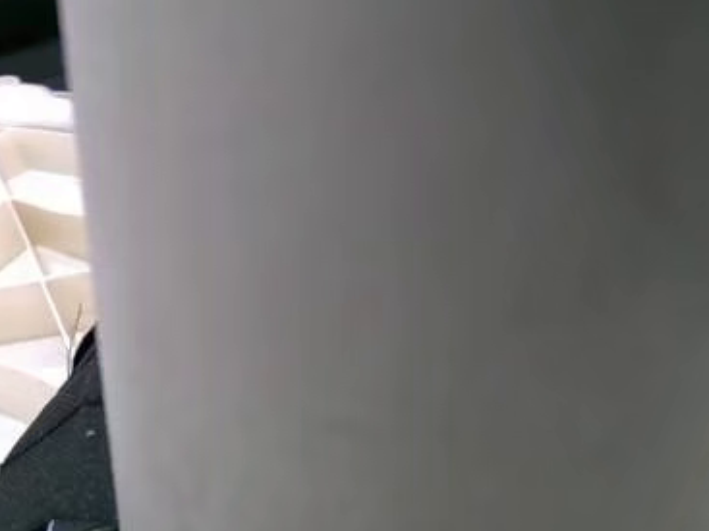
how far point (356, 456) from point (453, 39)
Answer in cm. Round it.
3 cm.
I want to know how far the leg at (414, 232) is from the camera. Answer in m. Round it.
0.05 m.
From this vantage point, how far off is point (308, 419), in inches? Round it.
2 in.
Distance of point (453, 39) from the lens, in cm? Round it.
4 cm.
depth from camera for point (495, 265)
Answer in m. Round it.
0.05 m.
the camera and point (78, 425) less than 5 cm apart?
No.
